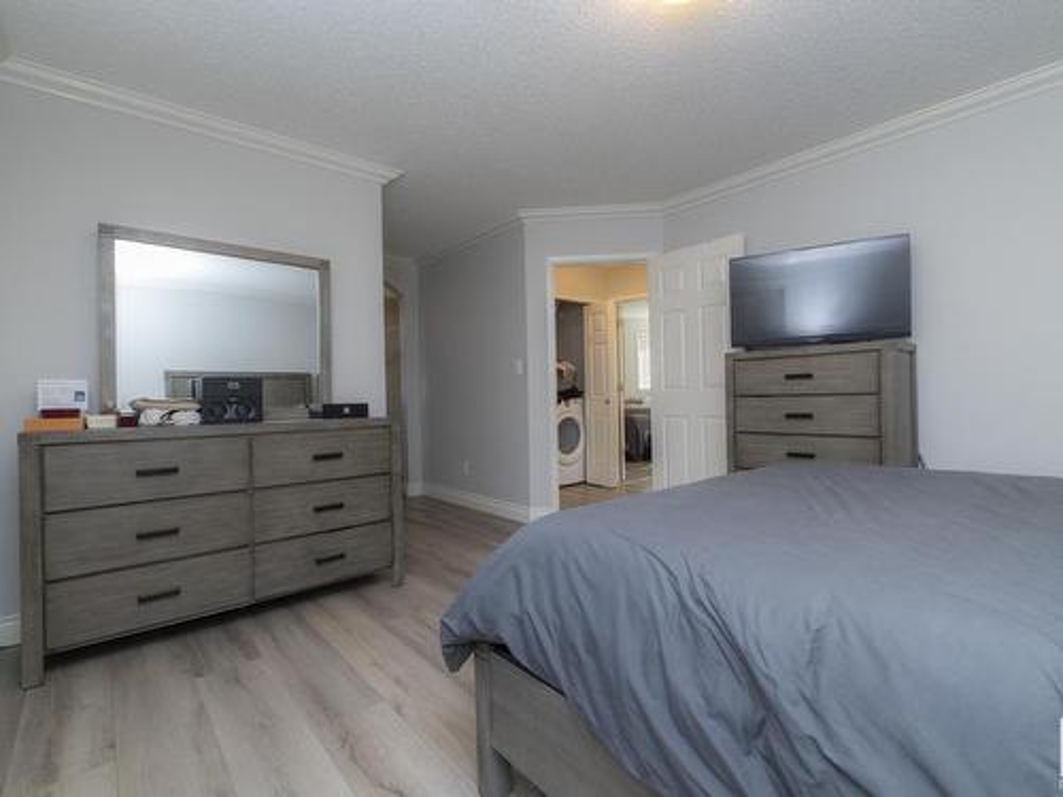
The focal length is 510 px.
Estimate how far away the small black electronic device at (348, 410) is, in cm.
265.6
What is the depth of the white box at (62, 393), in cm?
212.3
